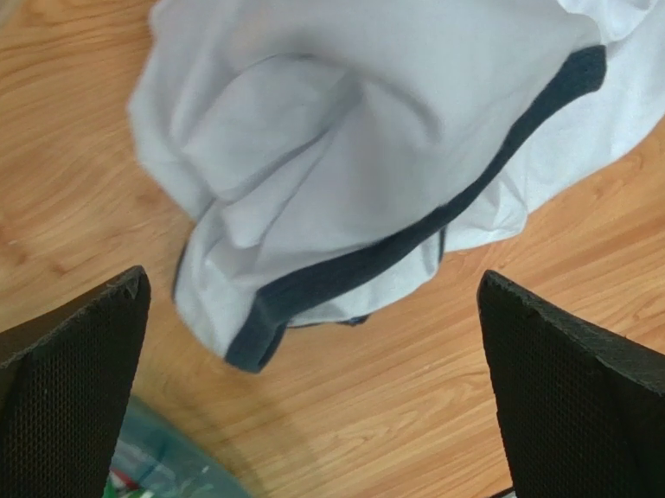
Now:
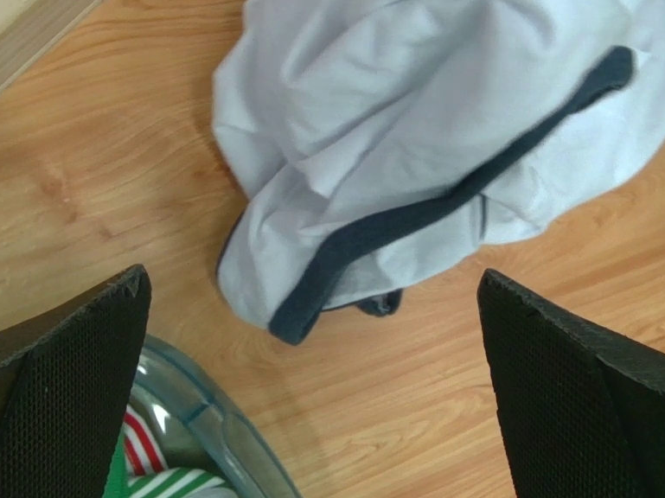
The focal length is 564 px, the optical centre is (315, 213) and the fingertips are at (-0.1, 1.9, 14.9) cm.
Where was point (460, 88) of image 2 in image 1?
[358, 164]
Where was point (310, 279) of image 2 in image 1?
[255, 322]
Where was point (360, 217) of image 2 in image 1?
[287, 272]
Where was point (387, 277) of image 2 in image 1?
[339, 309]
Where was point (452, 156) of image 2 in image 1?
[365, 228]
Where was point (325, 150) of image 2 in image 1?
[246, 197]
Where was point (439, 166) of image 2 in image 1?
[355, 234]
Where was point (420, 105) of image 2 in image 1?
[328, 163]
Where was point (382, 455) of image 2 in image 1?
[371, 445]
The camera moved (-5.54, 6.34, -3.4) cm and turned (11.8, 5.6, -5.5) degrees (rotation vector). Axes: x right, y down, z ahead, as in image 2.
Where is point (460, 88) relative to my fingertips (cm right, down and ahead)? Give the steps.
Same point in image 1: (358, 164)
Lens distortion: small
With the camera's turn undone = (358, 164) rotated by (-11.8, -5.6, 5.5) degrees = (302, 282)
Parallax in y = 282 - 88 = 194 px
Pixels from centre = 282 - 213 = 69 px
Depth = (focal length * move down - pixels from centre * move ahead) / parallax = (564 * 6.34 - 69 * (-3.4)) / 194 = (3575.76 - (-234.6)) / 194 = 3810.36 / 194 = 19.6 cm
Right of the camera = (x - centre x) * depth / focal length = (460 - 315) * 19.6 / 564 = 5.0 cm
Down from the camera = (y - centre y) * depth / focal length = (88 - 213) * 19.6 / 564 = -4.3 cm
From the fingertips = (right, down, depth) - fingertips = (5.0, -4.3, 19.6) - (-0.1, 1.9, 14.9) = (5.1, -6.2, 4.7) cm
Between the fingers? no
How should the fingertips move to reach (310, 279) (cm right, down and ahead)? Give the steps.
Same point in image 1: (255, 322)
Lens distortion: small
With the camera's turn undone = (255, 322) rotated by (-11.8, -5.6, 5.5) degrees = (176, 443)
Parallax in y = 443 - 279 = 164 px
Pixels from centre = 443 - 213 = 230 px
Depth = (focal length * move down - pixels from centre * move ahead) / parallax = (564 * 6.34 - 230 * (-3.4)) / 164 = (3575.76 - (-782)) / 164 = 4357.76 / 164 = 26.6 cm
Right of the camera = (x - centre x) * depth / focal length = (310 - 315) * 26.6 / 564 = -0.2 cm
Down from the camera = (y - centre y) * depth / focal length = (279 - 213) * 26.6 / 564 = 3.1 cm
From the fingertips = (right, down, depth) - fingertips = (-0.2, 3.1, 26.6) - (-0.1, 1.9, 14.9) = (-0.1, 1.2, 11.7) cm
Between the fingers? no
